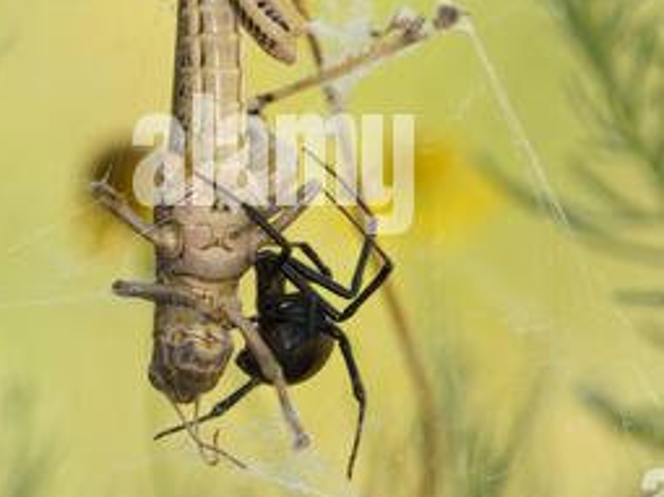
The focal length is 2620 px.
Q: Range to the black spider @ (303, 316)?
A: 9.2 in
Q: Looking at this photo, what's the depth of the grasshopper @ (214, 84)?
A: 8.0 in
